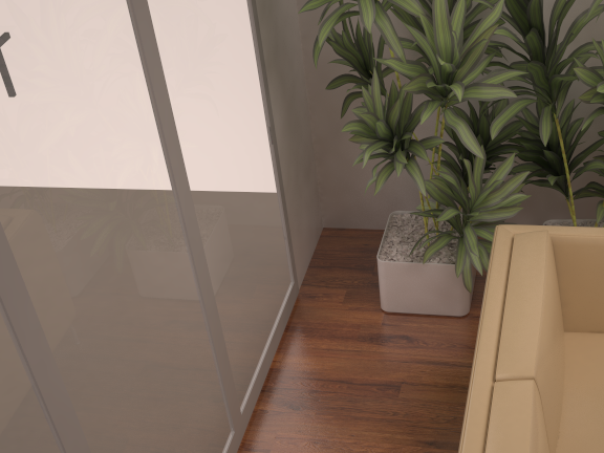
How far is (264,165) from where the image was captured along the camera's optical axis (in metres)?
4.07

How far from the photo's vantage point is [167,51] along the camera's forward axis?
9.97 feet

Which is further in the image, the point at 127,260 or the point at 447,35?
the point at 447,35

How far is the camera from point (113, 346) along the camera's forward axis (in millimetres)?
2696

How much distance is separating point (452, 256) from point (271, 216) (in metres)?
0.86

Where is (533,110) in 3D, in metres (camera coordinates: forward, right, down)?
(4.50, 1.08, -0.53)

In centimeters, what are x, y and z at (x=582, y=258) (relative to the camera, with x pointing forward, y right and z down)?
(351, 104, 12)

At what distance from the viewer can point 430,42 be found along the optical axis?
352 centimetres

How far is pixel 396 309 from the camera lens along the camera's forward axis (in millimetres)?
4459

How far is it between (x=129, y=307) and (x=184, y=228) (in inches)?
19.2

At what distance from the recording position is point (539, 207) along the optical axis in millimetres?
4774

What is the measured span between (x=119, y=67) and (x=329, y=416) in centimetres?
188

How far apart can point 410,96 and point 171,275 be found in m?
1.34

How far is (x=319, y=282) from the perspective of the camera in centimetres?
475

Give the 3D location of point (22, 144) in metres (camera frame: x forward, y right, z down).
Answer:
(2.22, -0.66, -0.19)

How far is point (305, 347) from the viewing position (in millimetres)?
4346

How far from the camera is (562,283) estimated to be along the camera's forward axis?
11.7ft

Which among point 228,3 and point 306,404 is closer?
point 228,3

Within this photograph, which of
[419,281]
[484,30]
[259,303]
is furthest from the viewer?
[419,281]

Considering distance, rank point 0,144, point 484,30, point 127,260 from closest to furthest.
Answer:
point 0,144
point 127,260
point 484,30

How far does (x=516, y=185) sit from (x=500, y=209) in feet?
0.42

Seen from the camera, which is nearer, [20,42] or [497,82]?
[20,42]

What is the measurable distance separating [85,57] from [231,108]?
3.80 ft
